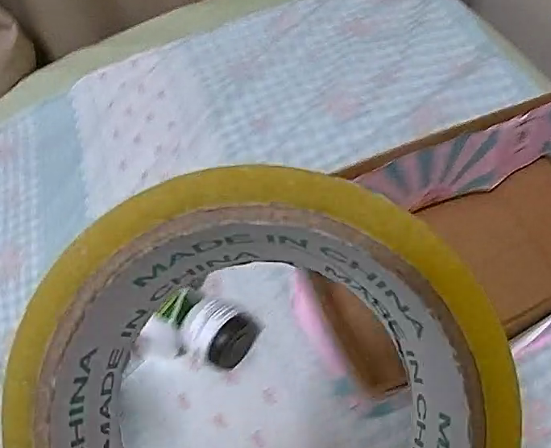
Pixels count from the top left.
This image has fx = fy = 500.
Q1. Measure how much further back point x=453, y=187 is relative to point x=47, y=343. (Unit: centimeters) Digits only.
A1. 36.4

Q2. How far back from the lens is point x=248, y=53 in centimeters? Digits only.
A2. 63.9

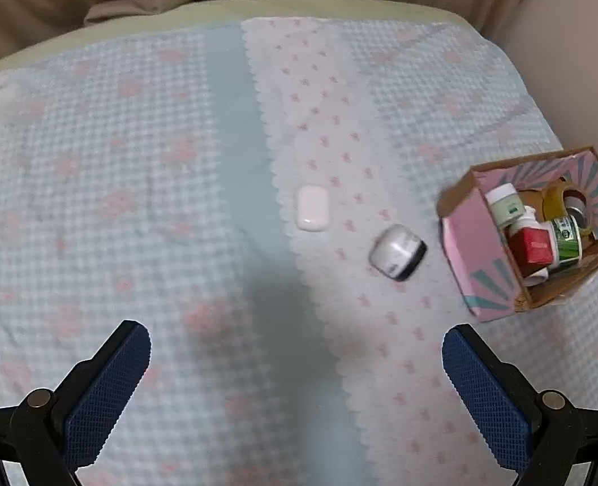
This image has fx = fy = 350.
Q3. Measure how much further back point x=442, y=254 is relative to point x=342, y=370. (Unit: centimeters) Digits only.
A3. 7.8

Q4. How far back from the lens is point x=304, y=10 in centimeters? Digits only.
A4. 61.1

